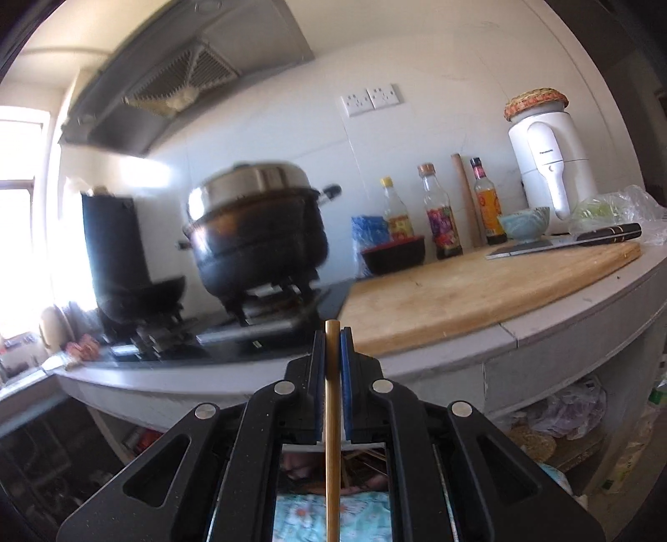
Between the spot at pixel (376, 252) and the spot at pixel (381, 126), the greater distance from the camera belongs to the spot at pixel (381, 126).
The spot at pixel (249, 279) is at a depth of 15.2 inches.
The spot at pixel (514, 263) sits 11.5 inches from the camera.
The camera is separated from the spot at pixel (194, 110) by 28.8 inches.
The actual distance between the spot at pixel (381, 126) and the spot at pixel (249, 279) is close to 23.0 inches.
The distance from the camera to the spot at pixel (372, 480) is 13.6 inches.
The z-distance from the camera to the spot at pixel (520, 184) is 22.9 inches.
